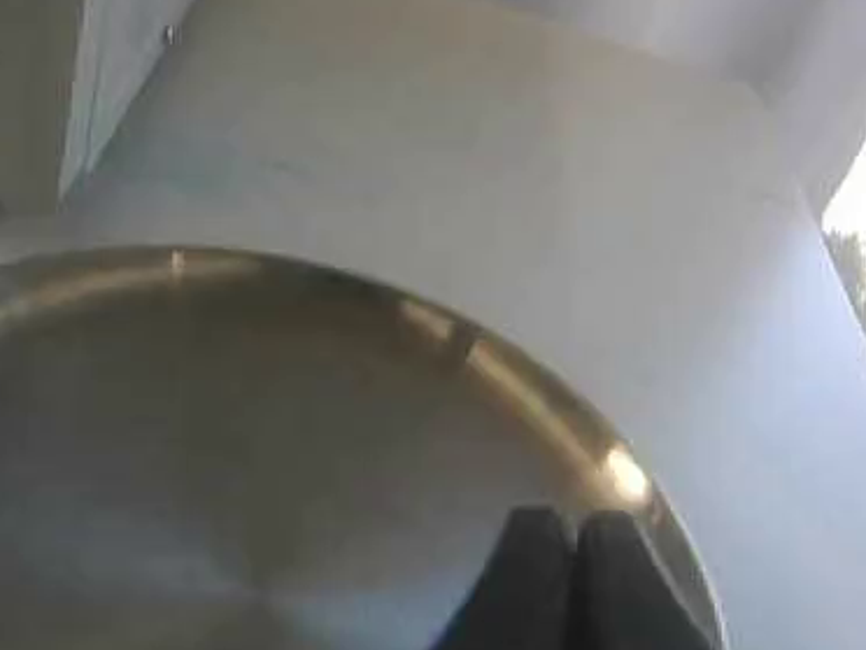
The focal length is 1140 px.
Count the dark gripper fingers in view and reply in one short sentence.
There are two dark gripper fingers in view.

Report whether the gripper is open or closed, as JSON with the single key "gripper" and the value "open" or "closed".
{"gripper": "closed"}

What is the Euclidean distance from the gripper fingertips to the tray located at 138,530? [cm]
22.9

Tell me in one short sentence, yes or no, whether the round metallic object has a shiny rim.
Yes, the round metallic object has a shiny rim.

